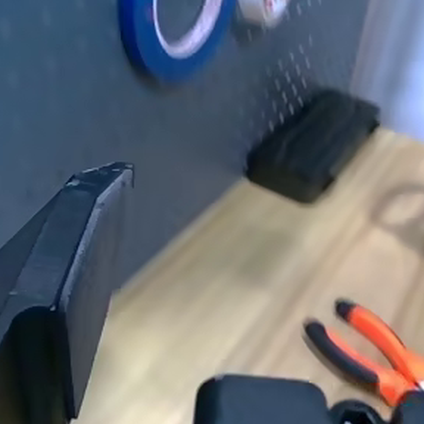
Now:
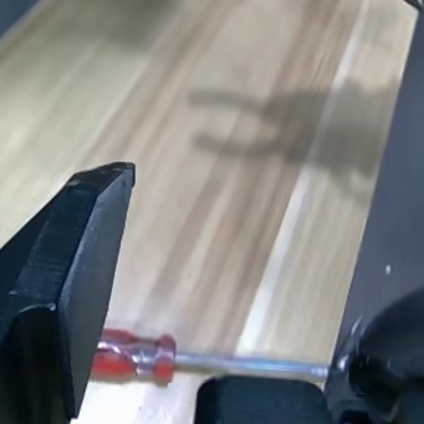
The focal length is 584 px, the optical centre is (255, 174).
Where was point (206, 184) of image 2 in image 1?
out of view
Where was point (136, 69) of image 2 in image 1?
[257, 305]
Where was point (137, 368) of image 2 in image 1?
out of view
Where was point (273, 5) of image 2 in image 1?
[390, 244]
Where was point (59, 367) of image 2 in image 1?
on the gripper
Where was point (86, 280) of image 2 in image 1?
on the gripper
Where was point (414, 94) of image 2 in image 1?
out of view
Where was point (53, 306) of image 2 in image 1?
on the gripper
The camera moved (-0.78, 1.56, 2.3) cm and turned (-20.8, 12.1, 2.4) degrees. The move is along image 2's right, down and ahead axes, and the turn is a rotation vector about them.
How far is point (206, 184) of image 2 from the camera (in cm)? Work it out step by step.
Match in image 1: out of view, so can't triangulate
Estimated depth ≈ 39.6 cm
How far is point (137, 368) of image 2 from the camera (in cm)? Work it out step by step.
Match in image 1: out of view, so can't triangulate
Estimated depth ≈ 31.0 cm
